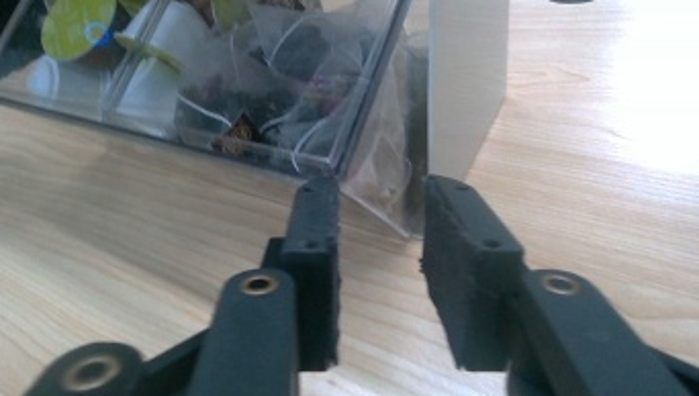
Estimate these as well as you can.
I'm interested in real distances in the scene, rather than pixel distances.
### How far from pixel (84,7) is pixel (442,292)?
~262 millimetres

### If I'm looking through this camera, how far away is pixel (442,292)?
~92 millimetres

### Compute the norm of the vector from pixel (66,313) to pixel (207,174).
~109 millimetres

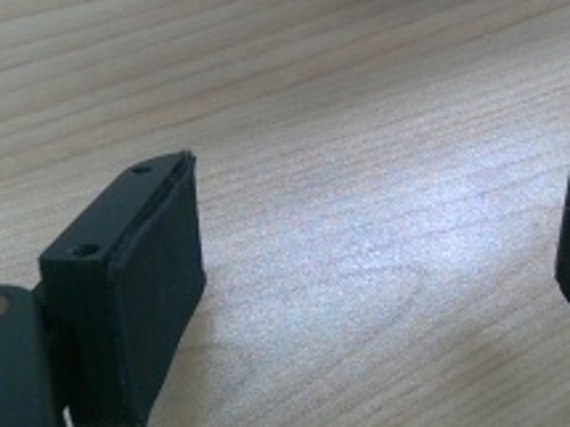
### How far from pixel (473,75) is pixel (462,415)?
~86 millimetres

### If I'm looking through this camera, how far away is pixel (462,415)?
~109 millimetres

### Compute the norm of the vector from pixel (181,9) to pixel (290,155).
~53 millimetres

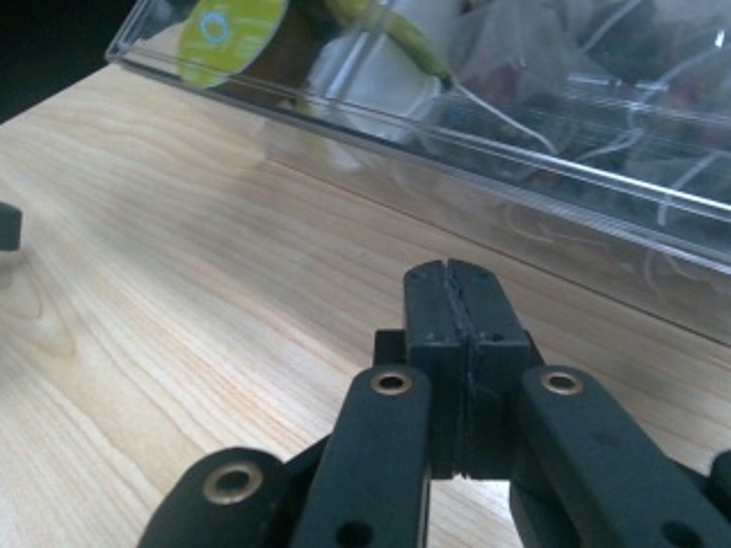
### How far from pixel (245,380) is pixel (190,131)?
~212 millimetres

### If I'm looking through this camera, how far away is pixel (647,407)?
~143 millimetres

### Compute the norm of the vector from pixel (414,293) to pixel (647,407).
~93 millimetres

